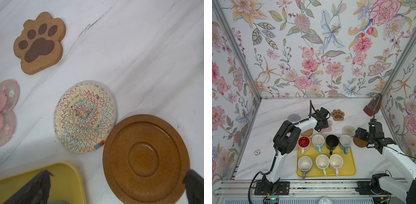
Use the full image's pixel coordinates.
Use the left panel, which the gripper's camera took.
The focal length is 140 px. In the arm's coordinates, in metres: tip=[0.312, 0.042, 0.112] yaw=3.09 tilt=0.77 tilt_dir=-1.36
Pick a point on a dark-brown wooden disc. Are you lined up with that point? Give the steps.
Dark-brown wooden disc: at (145, 162)
Where the gripper would land, going straight down: (131, 159)
Gap right in the image ≈ 0.018 m
Gap up in the image ≈ -0.003 m
Image right, in the arm's axes = (cos(yaw), sin(yaw)) = (cos(3.09), sin(3.09)) = (-0.999, 0.052)
Image up, in the arm's axes = (-sin(yaw), cos(yaw)) = (-0.052, -0.999)
Move = gap right × image right + gap up × image up = 0.018 × (-0.999, 0.052) + (-0.003) × (-0.052, -0.999) = (-0.018, 0.004) m
Target = tip + move = (0.312, 0.042) + (-0.018, 0.004) = (0.294, 0.046) m
Distance to move = √((-0.018)² + 0.004²) = 0.018 m
Lined up (within 0.02 m)? 0.018 < 0.02, so yes
